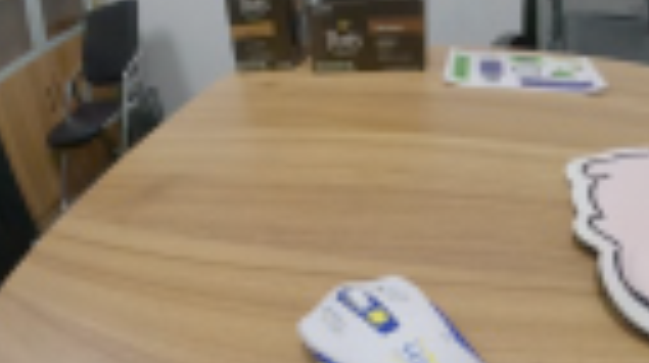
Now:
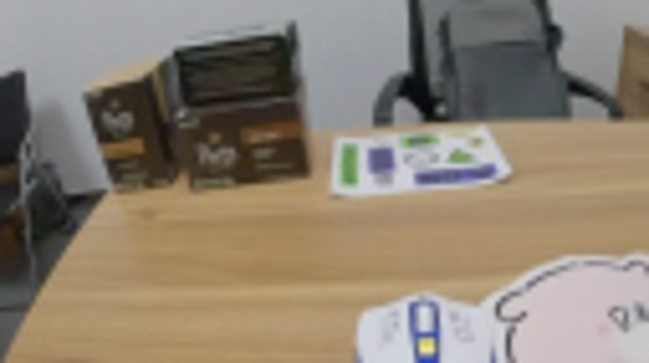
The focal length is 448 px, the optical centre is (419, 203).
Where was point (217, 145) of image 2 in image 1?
[344, 32]
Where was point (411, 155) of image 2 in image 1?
[518, 67]
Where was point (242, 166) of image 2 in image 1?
[365, 53]
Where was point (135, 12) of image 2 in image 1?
out of view
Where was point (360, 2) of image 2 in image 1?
out of view
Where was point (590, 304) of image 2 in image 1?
out of view
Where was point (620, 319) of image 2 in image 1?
out of view
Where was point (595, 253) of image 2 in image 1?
out of view
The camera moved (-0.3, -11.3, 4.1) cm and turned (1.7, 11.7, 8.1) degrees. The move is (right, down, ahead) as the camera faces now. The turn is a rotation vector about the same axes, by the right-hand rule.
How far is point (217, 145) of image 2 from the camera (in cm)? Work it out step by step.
In image 1: (344, 32)
Lens distortion: too large to triangulate
Depth ≈ 46.1 cm
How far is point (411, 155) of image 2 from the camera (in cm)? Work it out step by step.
In image 1: (518, 67)
Lens distortion: too large to triangulate
Depth ≈ 54.0 cm
